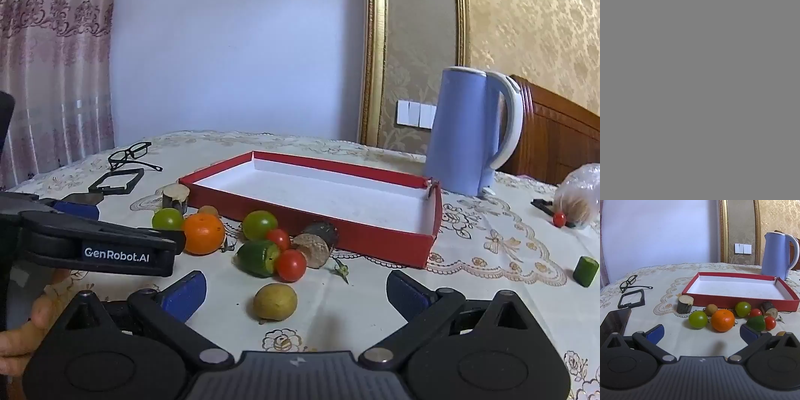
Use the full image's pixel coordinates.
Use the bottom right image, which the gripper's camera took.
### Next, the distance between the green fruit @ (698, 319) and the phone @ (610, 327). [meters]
0.203 meters

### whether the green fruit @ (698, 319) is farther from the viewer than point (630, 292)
No

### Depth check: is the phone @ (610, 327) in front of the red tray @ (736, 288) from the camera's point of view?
Yes

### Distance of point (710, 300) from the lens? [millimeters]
265 millimeters

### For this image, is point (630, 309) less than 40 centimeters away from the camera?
Yes

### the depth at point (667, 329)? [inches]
8.4 inches

